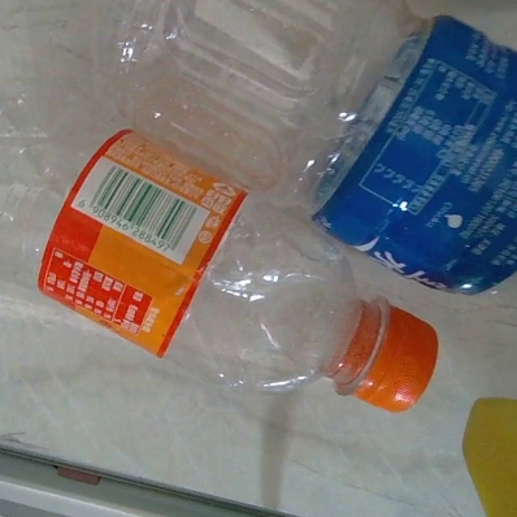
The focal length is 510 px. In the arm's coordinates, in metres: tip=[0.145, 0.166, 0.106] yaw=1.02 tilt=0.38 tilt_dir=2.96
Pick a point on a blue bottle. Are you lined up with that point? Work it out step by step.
Blue bottle: at (466, 168)
Spot straight below the gripper: (232, 346)
Gap right in the picture ≈ 0.054 m
Gap up in the picture ≈ 0.046 m
Picture right, in the arm's axes = (cos(yaw), sin(yaw)) = (cos(1.02), sin(1.02)) = (0.523, 0.852)
Picture up, in the arm's axes = (-sin(yaw), cos(yaw)) = (-0.852, 0.523)
Move = gap right × picture right + gap up × picture up = 0.054 × (0.523, 0.852) + 0.046 × (-0.852, 0.523) = (-0.011, 0.070) m
Goal = tip + move = (0.145, 0.166) + (-0.011, 0.070) = (0.134, 0.236) m
Distance to move = √((-0.011)² + 0.070²) = 0.071 m
Lined up (within 0.02 m)? 0.071 ≥ 0.02, so no
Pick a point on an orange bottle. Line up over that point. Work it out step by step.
Orange bottle: at (179, 255)
Spot straight below the gripper: (232, 346)
Gap right in the picture ≈ -0.012 m
Gap up in the picture ≈ 0.025 m
Picture right, in the arm's axes = (cos(yaw), sin(yaw)) = (cos(1.02), sin(1.02)) = (0.523, 0.852)
Picture up, in the arm's axes = (-sin(yaw), cos(yaw)) = (-0.852, 0.523)
Move = gap right × picture right + gap up × picture up = -0.012 × (0.523, 0.852) + 0.025 × (-0.852, 0.523) = (-0.028, 0.003) m
Goal = tip + move = (0.145, 0.166) + (-0.028, 0.003) = (0.117, 0.169) m
Distance to move = √((-0.028)² + 0.003²) = 0.028 m
Already lined up (within 0.02 m)? 0.028 ≥ 0.02, so no
